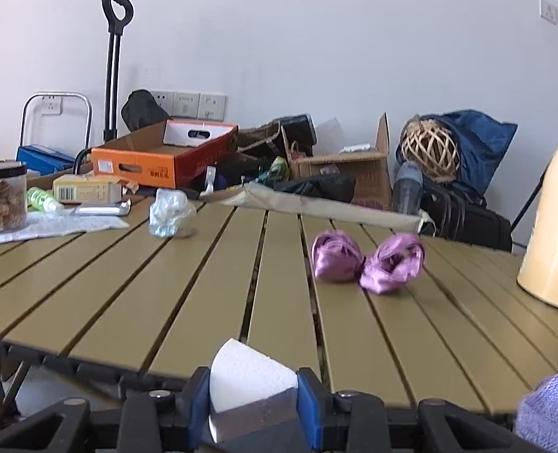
Q: Given the surface at (x=110, y=188) and the slatted olive tabletop at pixel (x=132, y=298), return the one farther from the camera. Reply in plain English.
A: Looking at the surface at (x=110, y=188) and the slatted olive tabletop at pixel (x=132, y=298), the one further back is the surface at (x=110, y=188).
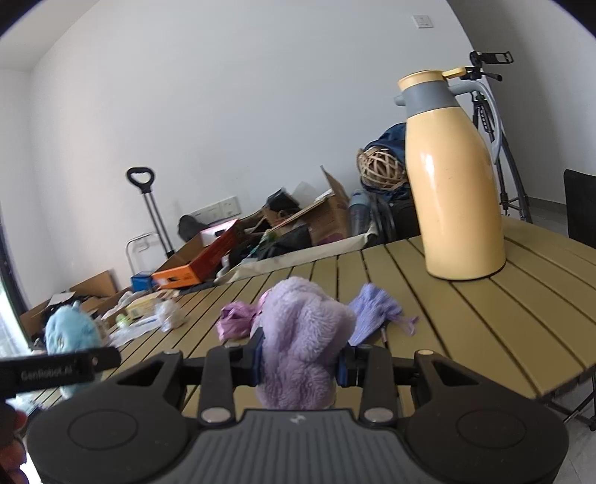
Q: Given the tall yellow thermos at pixel (x=453, y=193) and the fluffy lilac plush toy at pixel (x=302, y=335), return the one farther from the camera. Reply in plain English.
A: Looking at the tall yellow thermos at pixel (x=453, y=193) and the fluffy lilac plush toy at pixel (x=302, y=335), the one further back is the tall yellow thermos.
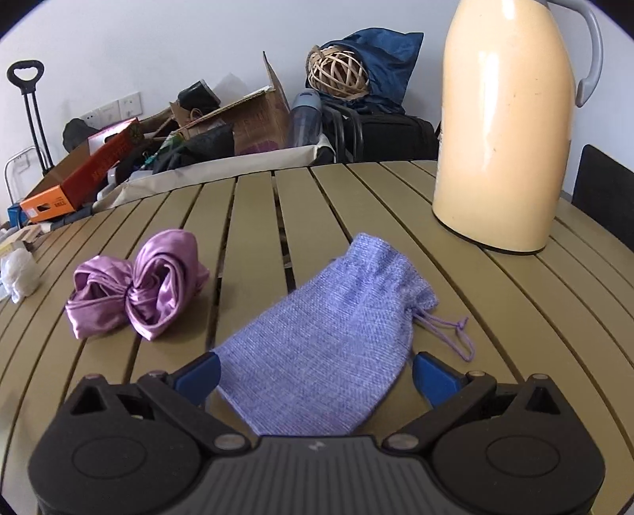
Q: Given the surface at (x=319, y=145) and the cream thermos jug at pixel (x=503, y=131), return the one farther from the camera. Reply in plain English.
A: Looking at the surface at (x=319, y=145) and the cream thermos jug at pixel (x=503, y=131), the one further back is the surface at (x=319, y=145).
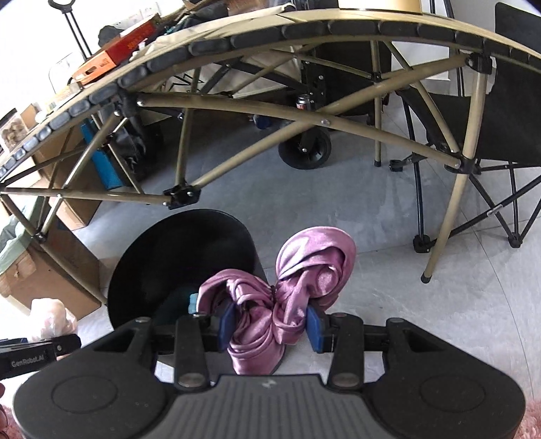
Q: Given the surface at (x=212, y=47) and the surface at (x=346, y=83), return the one farther from the camera. Reply in plain English.
A: Looking at the surface at (x=212, y=47) and the surface at (x=346, y=83), the one further back is the surface at (x=346, y=83).
